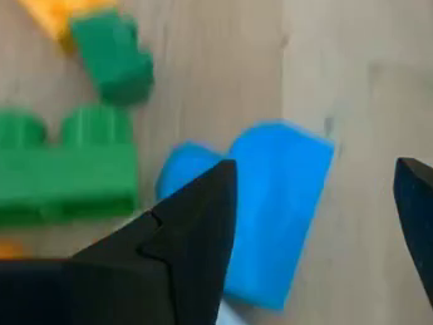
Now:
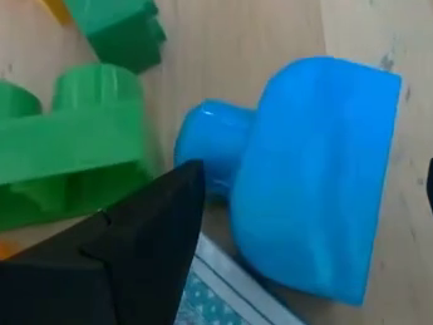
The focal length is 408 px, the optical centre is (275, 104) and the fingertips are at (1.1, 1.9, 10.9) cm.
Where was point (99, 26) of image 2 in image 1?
[108, 78]
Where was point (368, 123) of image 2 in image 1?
[306, 184]
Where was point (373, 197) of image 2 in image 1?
[301, 233]
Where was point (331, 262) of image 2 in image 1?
[263, 278]
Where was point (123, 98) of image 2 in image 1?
[119, 141]
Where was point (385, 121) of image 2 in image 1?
[317, 178]
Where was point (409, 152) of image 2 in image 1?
[333, 200]
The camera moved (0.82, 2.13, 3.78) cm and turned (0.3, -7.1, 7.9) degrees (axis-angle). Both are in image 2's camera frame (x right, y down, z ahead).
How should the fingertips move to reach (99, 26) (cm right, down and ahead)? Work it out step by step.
Match in image 1: (108, 78)
Lens distortion: small
Corrected for the turn = (108, 78) rotated by (-0.3, 7.1, -7.9) degrees = (163, 100)
Shift in y = 100 − 26 = 74 px
Pixels from centre = 100 − 104 = -4 px
Depth = (focal length × move down − pixels from centre × move ahead) / shift = (408 × 2.13 − (-4) × 3.78) / 74 = (869.04 − (-15.12)) / 74 = 884.16 / 74 = 11.9 cm
Right of the camera = (x − centre x) × depth / focal length = (99 − 275) × 11.9 / 408 = -5.1 cm
Down from the camera = (y − centre y) × depth / focal length = (26 − 104) × 11.9 / 408 = -2.3 cm
Offset = (right, down, depth) − fingertips = (-5.1, -2.3, 11.9) − (1.1, 1.9, 10.9) = (-6.2, -4.2, 1.0) cm
Would closing now pinch that exact spot? no
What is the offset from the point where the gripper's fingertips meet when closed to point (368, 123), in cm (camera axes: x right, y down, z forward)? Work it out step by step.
Match in image 1: (306, 184)
Lens distortion: small
Corrected for the turn = (306, 184) rotated by (-0.3, 7.1, -7.9) degrees = (369, 179)
Shift in y = 179 − 123 = 56 px
Pixels from centre = 179 − 104 = 75 px
Depth = (focal length × move down − pixels from centre × move ahead) / shift = (408 × 2.13 − 75 × 3.78) / 56 = (869.04 − 283.5) / 56 = 585.54 / 56 = 10.5 cm
Right of the camera = (x − centre x) × depth / focal length = (368 − 275) × 10.5 / 408 = 2.4 cm
Down from the camera = (y − centre y) × depth / focal length = (123 − 104) × 10.5 / 408 = 0.5 cm
Offset = (right, down, depth) − fingertips = (2.4, 0.5, 10.5) − (1.1, 1.9, 10.9) = (1.3, -1.4, -0.4) cm
Would closing now pinch that exact spot? maybe
